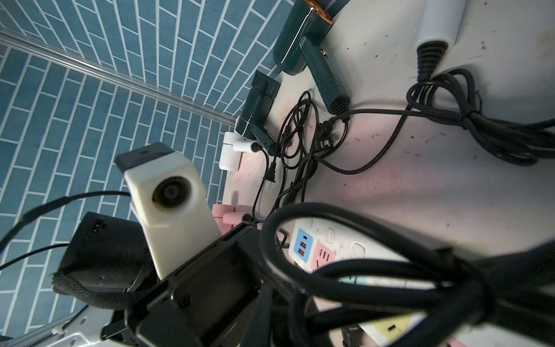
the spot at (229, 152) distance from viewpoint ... 63.7 cm.
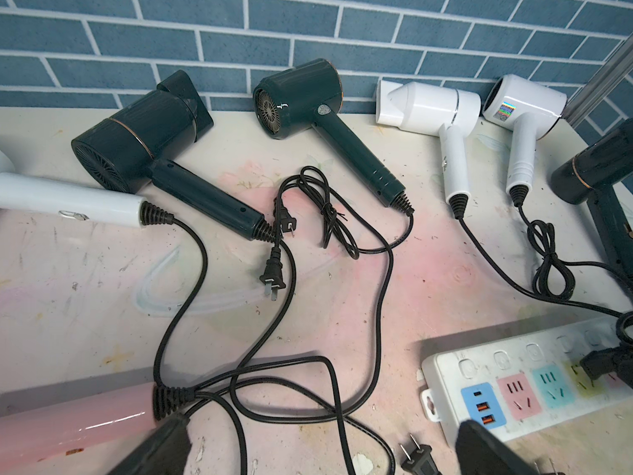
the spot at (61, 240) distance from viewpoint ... 29.1 cm.
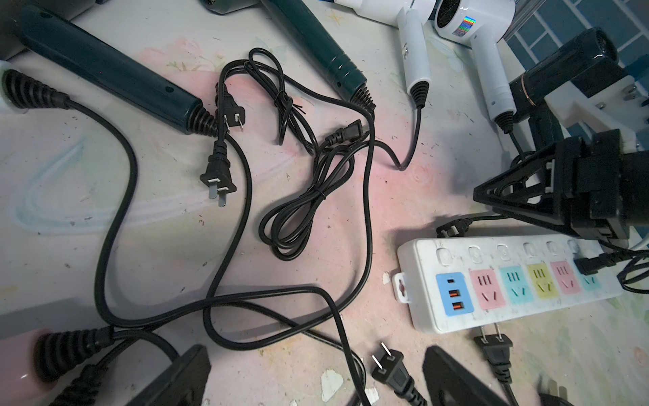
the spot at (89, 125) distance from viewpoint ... 18.6 cm.
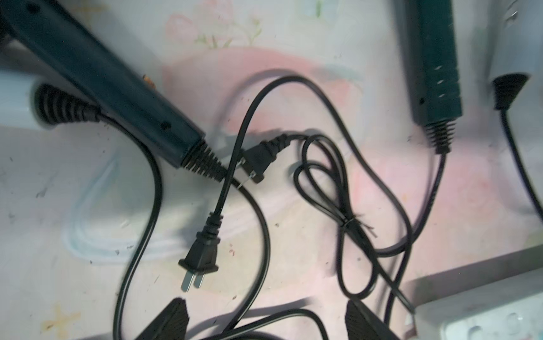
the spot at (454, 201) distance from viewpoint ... 21.3 cm.
